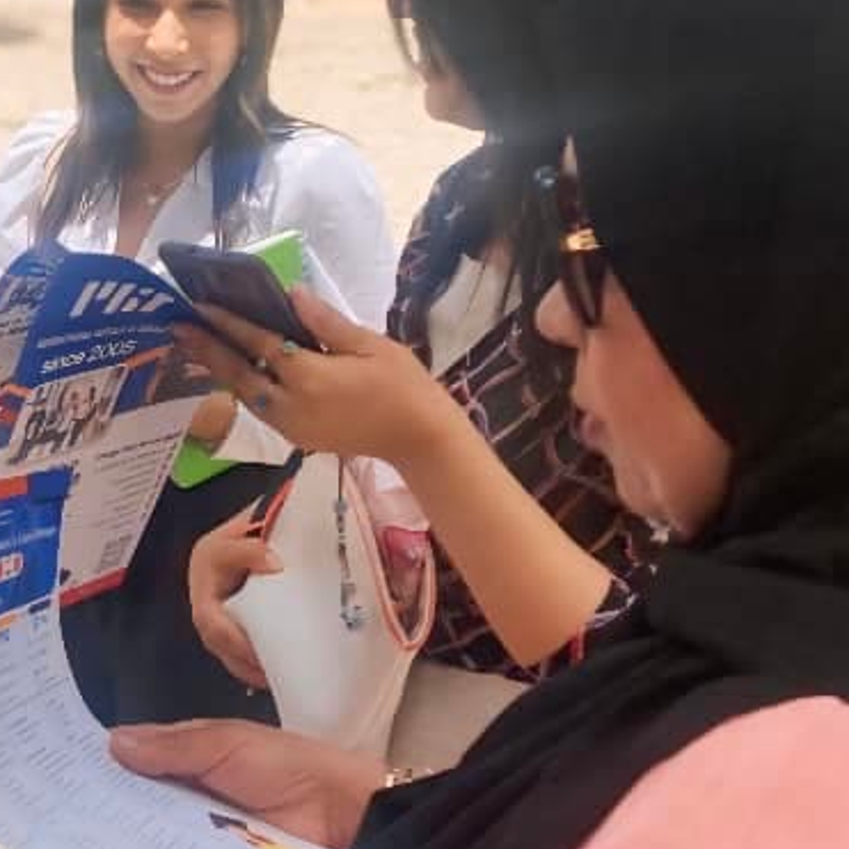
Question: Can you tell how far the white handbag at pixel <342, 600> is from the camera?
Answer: 200 cm

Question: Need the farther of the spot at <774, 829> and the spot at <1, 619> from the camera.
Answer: The spot at <1, 619>

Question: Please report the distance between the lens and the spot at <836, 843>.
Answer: 121 cm

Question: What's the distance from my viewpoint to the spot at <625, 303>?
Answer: 136 cm

